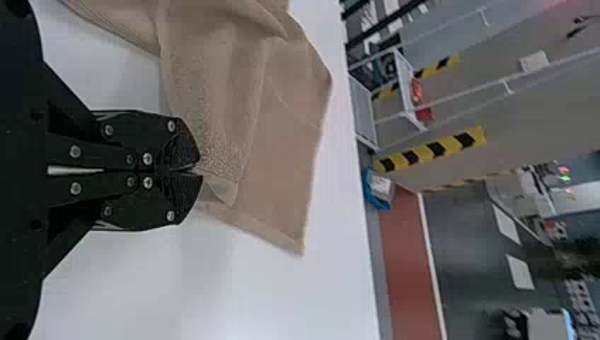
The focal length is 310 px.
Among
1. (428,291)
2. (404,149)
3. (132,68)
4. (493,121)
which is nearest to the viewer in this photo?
(132,68)

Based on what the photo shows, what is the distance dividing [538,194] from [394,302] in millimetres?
8042

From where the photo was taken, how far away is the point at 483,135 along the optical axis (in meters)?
1.94

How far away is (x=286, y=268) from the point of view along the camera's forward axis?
370mm

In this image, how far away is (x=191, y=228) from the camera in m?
0.30

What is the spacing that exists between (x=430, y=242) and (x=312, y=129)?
2790mm

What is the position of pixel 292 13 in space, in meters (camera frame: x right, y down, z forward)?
(-0.023, -0.285, 0.562)

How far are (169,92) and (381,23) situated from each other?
213.7cm

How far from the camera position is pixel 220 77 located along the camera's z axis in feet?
1.14

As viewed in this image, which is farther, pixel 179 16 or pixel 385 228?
pixel 385 228

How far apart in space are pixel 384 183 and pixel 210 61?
197.3 centimetres

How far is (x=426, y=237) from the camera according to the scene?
286.5 centimetres

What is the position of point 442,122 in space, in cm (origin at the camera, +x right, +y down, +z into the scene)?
(91.7, -30.8, 204.3)

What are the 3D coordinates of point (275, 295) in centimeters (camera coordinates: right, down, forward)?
(-3.3, 14.3, 34.5)

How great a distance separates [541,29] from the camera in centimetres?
186.8

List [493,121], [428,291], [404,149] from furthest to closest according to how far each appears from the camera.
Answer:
[428,291] → [404,149] → [493,121]

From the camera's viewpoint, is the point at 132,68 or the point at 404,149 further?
the point at 404,149

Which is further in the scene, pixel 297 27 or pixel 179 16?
pixel 297 27

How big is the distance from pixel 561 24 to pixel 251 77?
2.25 meters

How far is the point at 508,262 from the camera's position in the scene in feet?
17.77

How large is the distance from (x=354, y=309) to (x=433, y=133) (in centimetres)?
193.3

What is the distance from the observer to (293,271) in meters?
0.38

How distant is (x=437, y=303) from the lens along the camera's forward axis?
2622 mm
